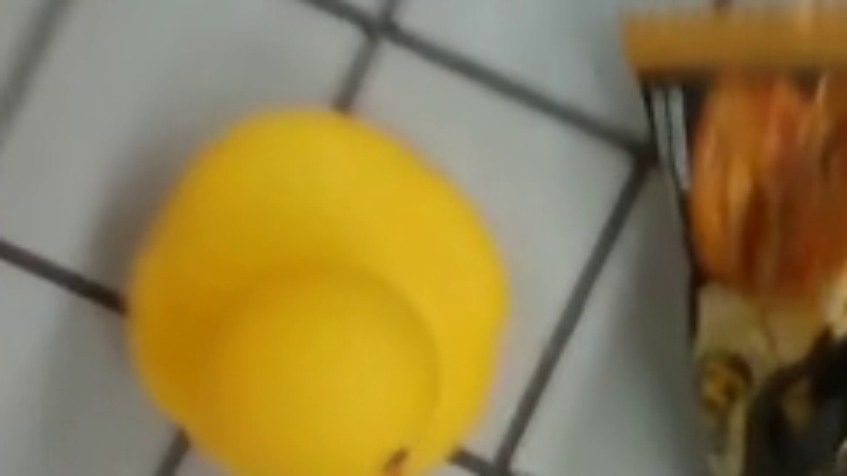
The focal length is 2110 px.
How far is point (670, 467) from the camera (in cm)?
29.4
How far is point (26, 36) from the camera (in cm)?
29.4
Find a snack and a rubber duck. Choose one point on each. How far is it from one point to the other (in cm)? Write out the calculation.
Snack: at (831, 131), depth: about 26.9 cm
Rubber duck: at (316, 295), depth: about 25.8 cm
Offset in the image plane: about 6.7 cm
Depth offset = 26.9 - 25.8 = 1.1 cm
Straight-line distance = sqrt(offset in the image plane^2 + depth offset^2) = sqrt(6.7^2 + 1.1^2) = 6.8 cm
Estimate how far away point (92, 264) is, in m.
0.293
